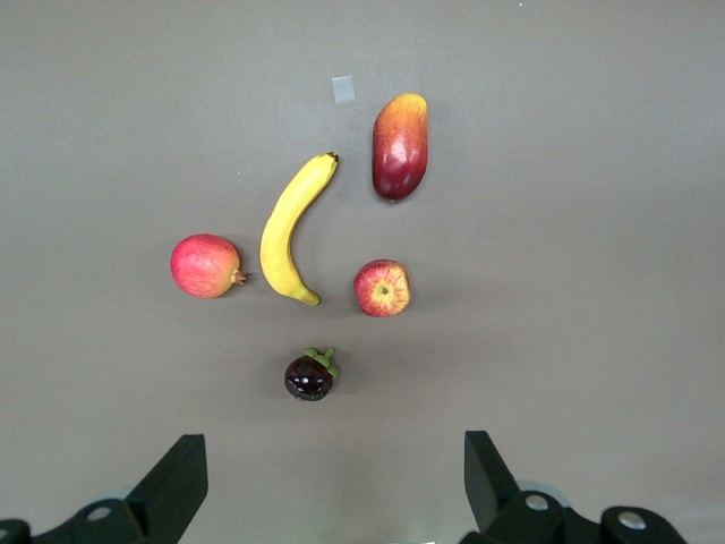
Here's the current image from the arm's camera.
The gripper is lined up with the apple at column 383, row 287 once it moves 30 mm to the right and 19 mm up.
The side-to-side move that centers the gripper on the banana at column 289, row 232 is 82 mm to the left.
The approach-axis offset between the TCP and the apple at column 383, row 287 is 353 mm.
The distance between the lens and the banana at column 289, row 232 is 528 mm.
